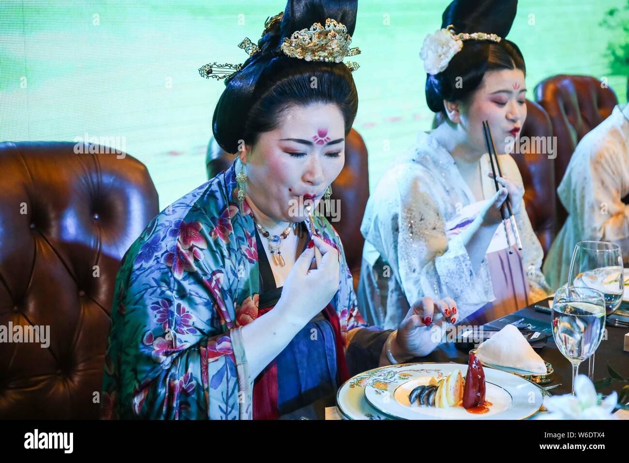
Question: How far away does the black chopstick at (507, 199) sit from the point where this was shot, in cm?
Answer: 191.5 centimeters

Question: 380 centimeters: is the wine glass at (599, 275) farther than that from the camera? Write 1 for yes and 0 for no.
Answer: 0

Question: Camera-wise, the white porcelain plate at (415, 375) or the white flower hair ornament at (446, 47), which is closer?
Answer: The white porcelain plate

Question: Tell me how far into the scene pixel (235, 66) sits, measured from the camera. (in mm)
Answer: 1533 millimeters

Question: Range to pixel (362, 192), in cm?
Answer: 196.0 centimeters

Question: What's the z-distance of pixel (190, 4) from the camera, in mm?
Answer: 1580 millimeters

